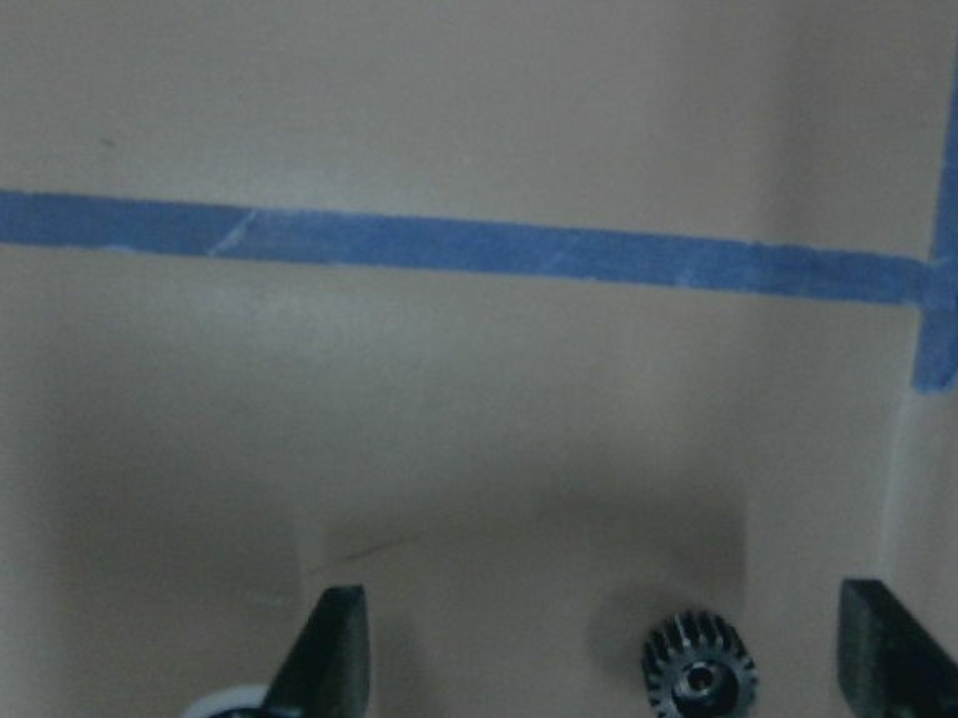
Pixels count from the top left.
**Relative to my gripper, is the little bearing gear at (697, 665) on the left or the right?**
right

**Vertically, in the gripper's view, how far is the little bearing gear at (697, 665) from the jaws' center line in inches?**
0.4 inches down

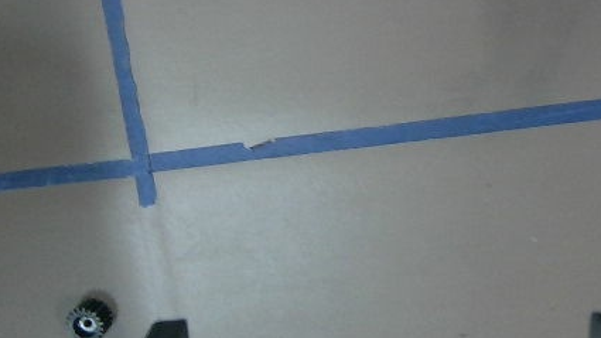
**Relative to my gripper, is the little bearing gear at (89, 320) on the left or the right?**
left

